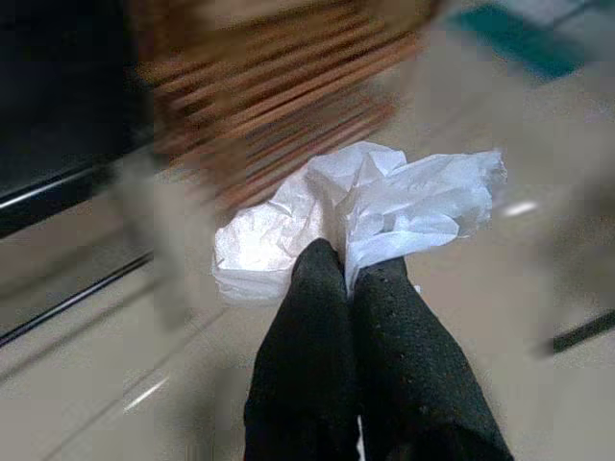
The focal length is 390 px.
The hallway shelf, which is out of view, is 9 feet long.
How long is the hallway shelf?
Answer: 9 feet.
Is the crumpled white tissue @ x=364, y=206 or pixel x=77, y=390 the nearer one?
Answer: crumpled white tissue @ x=364, y=206
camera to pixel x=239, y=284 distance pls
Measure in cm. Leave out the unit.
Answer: 12.2
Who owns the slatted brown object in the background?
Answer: I can't tell from the photo who owns it.
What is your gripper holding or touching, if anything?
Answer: My gripper is holding a crumpled, thin white sheet that looks like tissue or plastic.
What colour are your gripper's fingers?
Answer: Black or dark grey.
